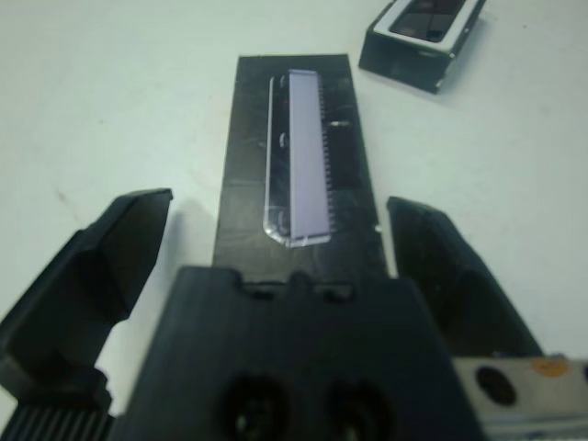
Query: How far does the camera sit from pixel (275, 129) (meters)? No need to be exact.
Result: Its depth is about 0.11 meters.
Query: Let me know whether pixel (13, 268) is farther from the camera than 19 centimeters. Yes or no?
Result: No
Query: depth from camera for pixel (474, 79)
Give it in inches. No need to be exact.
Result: Pixel (474, 79) sits about 7 inches away.
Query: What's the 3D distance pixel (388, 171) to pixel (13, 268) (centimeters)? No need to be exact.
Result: About 18 centimeters, straight-line.
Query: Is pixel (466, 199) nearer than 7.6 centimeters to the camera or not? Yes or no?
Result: No
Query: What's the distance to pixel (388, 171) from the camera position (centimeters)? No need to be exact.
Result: Close to 14 centimeters.
